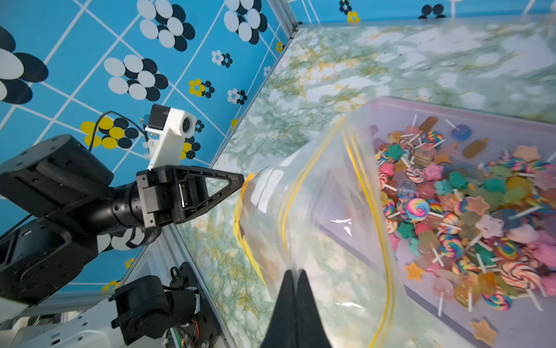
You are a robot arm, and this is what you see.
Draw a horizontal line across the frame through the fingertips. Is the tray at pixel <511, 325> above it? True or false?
False.
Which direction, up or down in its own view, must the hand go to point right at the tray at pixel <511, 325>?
Per the wrist feed, pointing the jaws at the tray at pixel <511, 325> needs a move down.
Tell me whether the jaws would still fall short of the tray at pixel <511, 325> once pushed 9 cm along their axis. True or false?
False.
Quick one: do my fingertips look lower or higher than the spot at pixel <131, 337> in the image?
The fingertips are higher in the image.
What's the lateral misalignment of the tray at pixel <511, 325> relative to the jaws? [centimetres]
To line the gripper up with the tray at pixel <511, 325>, it needs to move 24.3 cm right.
